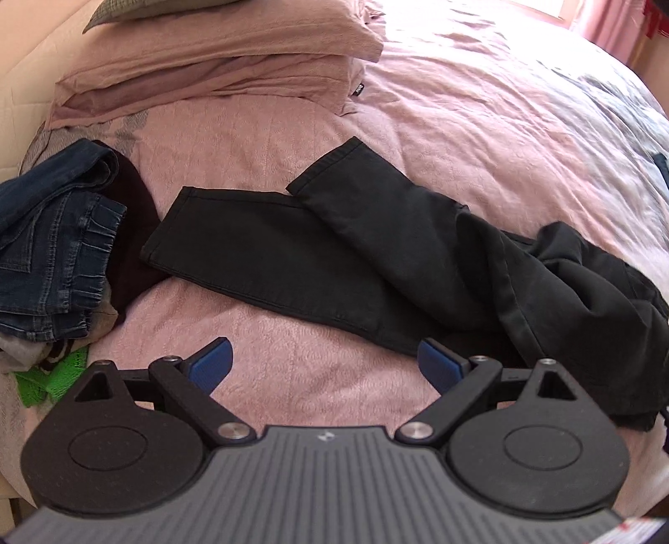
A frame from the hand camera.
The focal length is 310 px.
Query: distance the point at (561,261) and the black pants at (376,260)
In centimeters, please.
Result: 21.1 centimetres
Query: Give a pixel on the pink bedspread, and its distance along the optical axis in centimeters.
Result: (481,117), 43.8 centimetres
